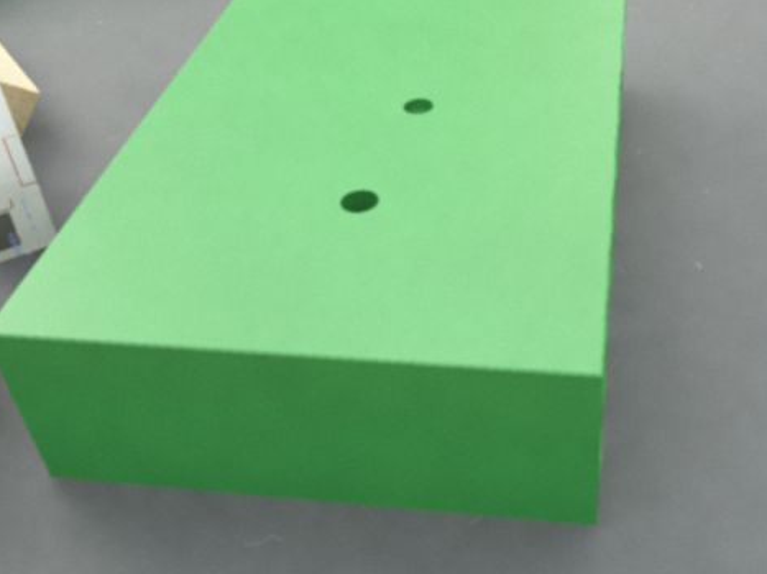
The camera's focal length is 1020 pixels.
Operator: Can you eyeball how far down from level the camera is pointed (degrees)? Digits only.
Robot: 40
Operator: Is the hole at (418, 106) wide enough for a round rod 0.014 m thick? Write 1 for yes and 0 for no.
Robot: 0
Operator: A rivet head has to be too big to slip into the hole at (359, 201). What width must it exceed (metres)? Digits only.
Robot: 0.010
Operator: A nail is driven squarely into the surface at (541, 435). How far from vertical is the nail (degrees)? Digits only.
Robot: 90
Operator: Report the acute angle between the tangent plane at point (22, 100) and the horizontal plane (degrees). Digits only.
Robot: 90
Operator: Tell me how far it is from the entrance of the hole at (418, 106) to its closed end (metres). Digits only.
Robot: 0.003
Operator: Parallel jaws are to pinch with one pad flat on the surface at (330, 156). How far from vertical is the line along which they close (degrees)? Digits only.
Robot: 0
